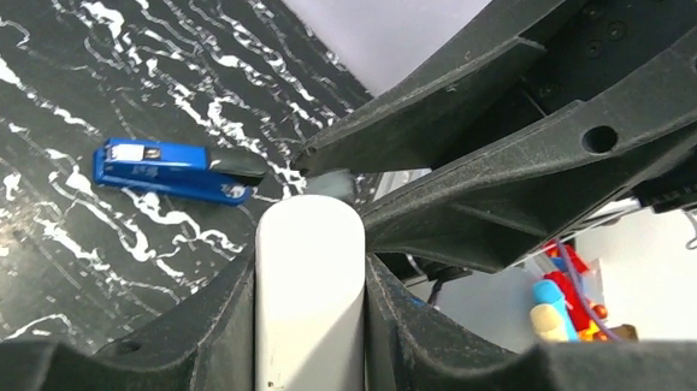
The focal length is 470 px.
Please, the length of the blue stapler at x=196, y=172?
5.8 inches

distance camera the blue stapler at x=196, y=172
16.7 inches

